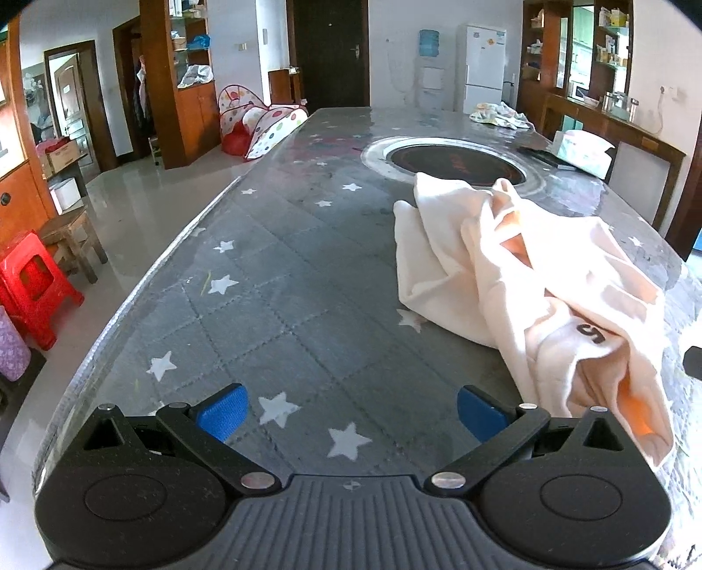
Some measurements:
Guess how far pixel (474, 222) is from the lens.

22.6 cm

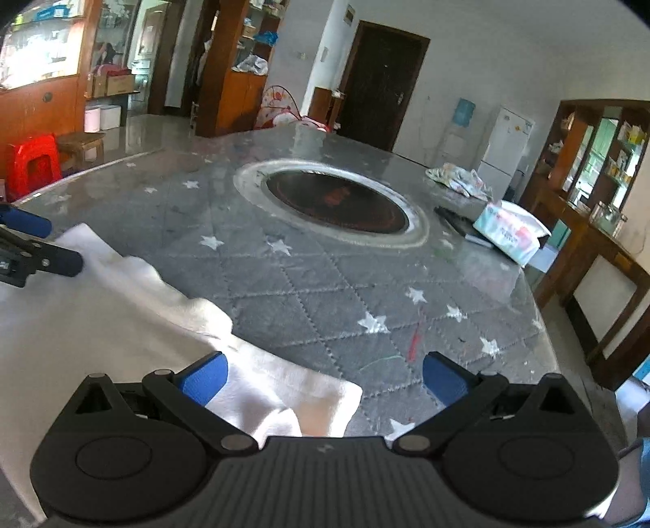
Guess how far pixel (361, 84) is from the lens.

374.1 cm

